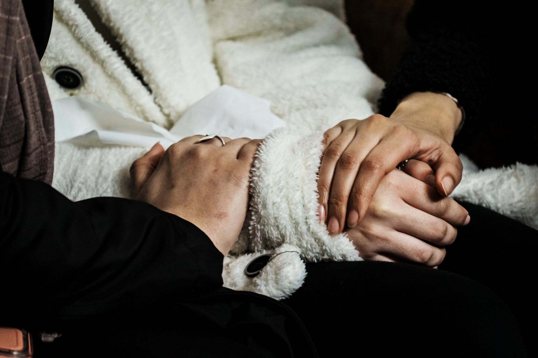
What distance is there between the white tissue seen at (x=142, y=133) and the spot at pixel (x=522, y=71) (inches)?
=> 14.3 in
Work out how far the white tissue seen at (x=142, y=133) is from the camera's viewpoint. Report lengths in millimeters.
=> 467 mm
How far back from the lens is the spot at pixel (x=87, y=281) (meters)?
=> 0.279 m
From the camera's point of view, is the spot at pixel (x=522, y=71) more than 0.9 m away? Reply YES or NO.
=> NO
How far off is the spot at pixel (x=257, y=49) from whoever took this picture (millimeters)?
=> 563 mm
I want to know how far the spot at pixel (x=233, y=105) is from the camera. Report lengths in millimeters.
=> 486 mm
